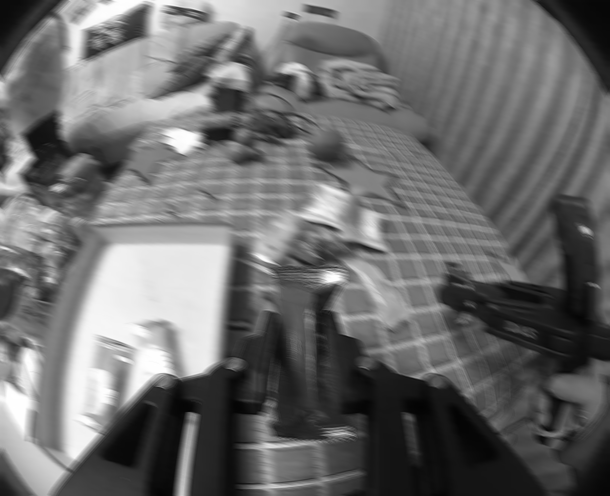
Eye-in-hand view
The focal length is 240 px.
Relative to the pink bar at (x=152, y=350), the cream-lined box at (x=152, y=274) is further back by 0.059 metres.
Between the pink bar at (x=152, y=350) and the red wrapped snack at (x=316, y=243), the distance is 0.195 metres.
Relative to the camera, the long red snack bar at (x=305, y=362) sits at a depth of 0.097 metres.
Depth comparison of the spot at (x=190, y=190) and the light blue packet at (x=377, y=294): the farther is the spot at (x=190, y=190).
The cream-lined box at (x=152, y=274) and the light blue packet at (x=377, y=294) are 0.248 metres apart.
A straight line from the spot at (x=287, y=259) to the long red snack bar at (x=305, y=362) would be 0.173 metres long.
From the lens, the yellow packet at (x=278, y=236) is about 0.268 metres away.
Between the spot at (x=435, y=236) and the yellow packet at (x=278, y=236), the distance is 0.251 metres.
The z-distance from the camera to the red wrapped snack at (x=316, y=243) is 0.249 metres.
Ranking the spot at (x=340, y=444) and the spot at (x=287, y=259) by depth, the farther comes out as the spot at (x=287, y=259).
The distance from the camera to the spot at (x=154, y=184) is 0.325 metres.
